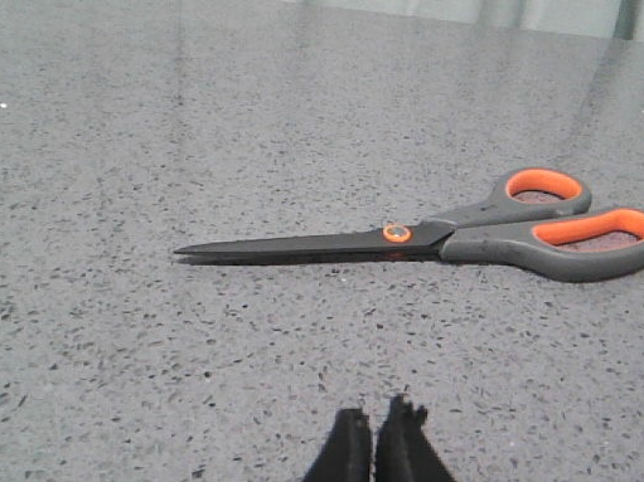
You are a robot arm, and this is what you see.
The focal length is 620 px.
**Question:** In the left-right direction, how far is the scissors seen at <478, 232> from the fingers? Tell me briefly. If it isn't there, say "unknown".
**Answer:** From here, 0.042 metres right.

